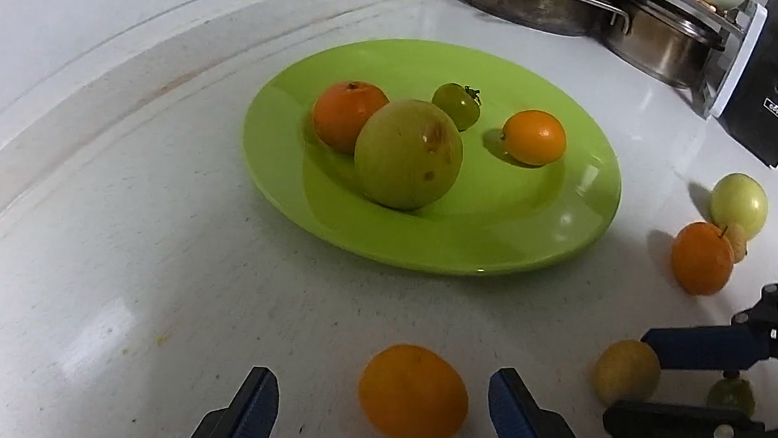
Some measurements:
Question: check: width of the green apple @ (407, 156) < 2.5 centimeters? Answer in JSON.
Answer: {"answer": false}

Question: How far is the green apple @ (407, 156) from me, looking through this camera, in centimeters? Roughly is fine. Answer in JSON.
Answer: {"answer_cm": 15}

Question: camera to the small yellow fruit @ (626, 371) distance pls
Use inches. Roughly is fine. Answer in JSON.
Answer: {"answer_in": 5}

